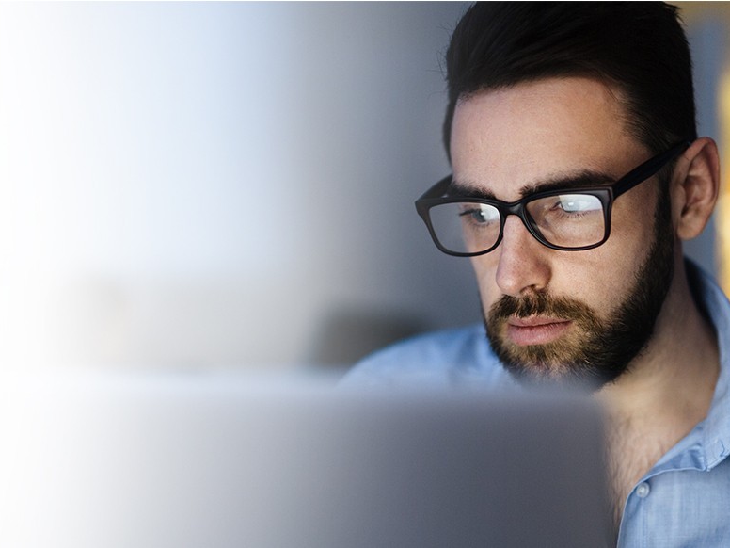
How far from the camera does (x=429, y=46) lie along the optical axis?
0.69 m

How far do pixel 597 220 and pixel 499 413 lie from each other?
202 millimetres

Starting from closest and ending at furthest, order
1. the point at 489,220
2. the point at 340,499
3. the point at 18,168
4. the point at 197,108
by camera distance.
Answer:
the point at 340,499 < the point at 489,220 < the point at 18,168 < the point at 197,108

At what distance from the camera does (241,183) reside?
1.03m

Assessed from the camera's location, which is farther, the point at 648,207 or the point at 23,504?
the point at 648,207

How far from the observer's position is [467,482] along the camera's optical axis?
48cm

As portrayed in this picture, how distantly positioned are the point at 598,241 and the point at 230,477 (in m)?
0.31

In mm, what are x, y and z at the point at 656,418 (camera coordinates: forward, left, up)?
(743, -237, -119)

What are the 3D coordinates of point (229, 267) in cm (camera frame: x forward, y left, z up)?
(109, 17, 1)

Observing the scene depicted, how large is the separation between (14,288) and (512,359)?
42 centimetres

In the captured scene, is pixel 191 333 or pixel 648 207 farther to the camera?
pixel 191 333

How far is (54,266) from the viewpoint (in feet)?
2.61

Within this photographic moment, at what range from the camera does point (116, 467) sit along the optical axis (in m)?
0.48

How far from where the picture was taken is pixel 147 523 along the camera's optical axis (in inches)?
18.7

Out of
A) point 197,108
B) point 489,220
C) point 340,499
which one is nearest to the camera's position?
point 340,499

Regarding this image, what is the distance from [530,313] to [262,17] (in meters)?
0.47

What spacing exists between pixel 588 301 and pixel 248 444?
0.29 metres

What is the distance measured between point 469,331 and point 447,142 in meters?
0.23

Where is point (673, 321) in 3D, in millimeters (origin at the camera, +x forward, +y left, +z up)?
(783, -263, -41)

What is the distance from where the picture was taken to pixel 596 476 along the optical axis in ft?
1.65

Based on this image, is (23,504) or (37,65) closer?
(23,504)

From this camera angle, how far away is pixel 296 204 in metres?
1.04

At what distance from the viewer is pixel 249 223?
3.55 ft
